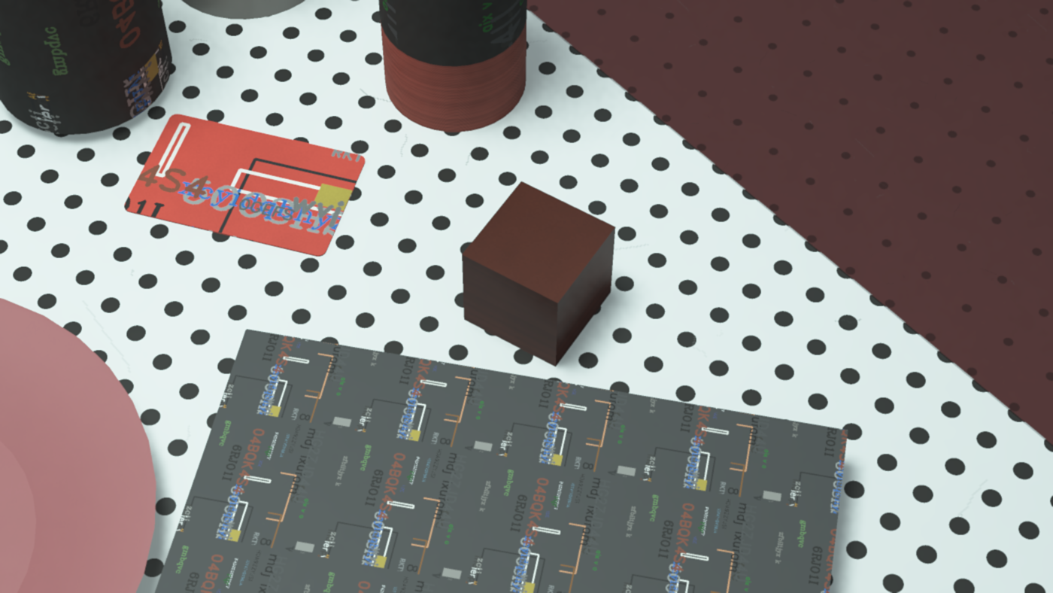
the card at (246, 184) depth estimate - 0.780 metres
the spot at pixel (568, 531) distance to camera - 0.662 metres
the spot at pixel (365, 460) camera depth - 0.678 metres
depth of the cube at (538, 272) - 0.704 metres
